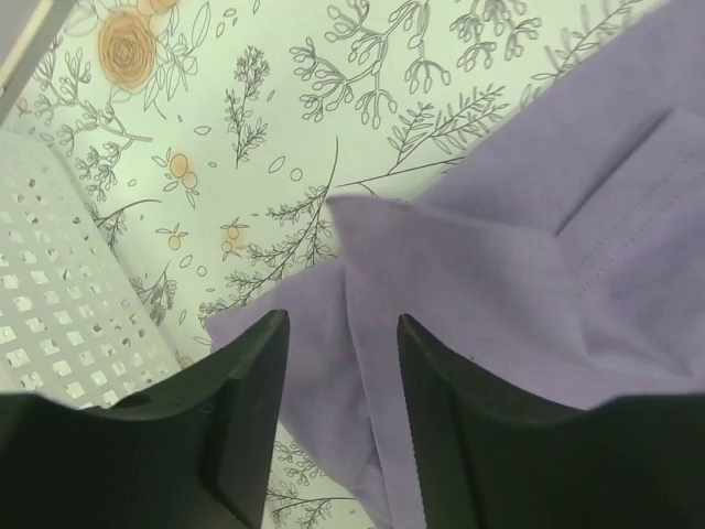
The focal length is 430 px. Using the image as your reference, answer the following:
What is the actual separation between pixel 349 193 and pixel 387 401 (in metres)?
0.10

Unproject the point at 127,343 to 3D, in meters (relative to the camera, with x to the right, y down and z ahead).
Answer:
(-0.112, 0.039, 0.222)

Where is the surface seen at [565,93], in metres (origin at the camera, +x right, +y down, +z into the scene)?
(0.081, -0.064, 0.157)

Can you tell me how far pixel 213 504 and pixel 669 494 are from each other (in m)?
0.07

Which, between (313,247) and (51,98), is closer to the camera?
(313,247)

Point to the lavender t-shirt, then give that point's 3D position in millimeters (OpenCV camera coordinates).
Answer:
[518,276], at (65, 3, 160)

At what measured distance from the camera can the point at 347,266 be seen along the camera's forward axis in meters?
0.19

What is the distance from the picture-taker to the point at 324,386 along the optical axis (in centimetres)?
20.7

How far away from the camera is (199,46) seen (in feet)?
0.68

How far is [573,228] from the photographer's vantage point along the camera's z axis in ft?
0.53

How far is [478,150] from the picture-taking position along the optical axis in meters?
0.17

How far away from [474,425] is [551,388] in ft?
0.42

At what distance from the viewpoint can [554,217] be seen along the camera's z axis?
0.534ft

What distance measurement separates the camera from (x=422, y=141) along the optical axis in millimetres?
179

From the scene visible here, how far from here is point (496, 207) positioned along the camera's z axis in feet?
0.55

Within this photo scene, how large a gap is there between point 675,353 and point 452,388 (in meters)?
0.12

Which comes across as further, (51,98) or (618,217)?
(51,98)

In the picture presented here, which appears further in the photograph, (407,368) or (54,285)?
(54,285)
